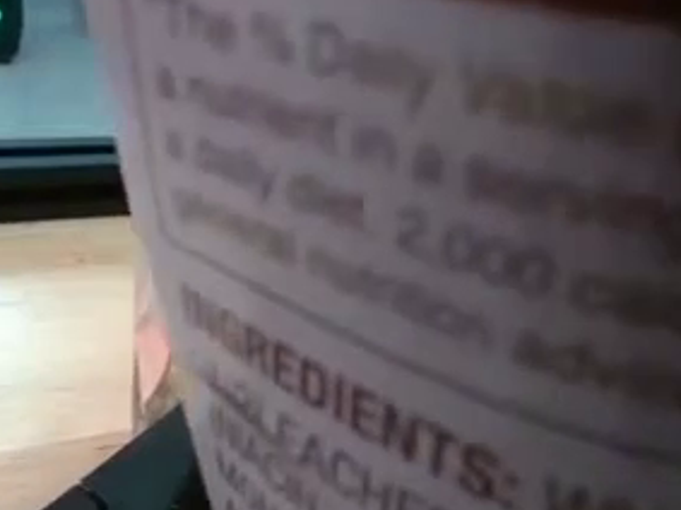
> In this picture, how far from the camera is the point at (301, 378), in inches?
2.5 inches.
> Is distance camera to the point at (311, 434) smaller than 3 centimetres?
Nope.
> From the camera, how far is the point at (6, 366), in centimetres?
19.7 centimetres.
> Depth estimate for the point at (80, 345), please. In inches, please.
8.3 inches.
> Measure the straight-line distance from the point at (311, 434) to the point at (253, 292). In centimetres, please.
1.3 centimetres.
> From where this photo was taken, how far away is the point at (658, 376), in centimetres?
5.0 centimetres.
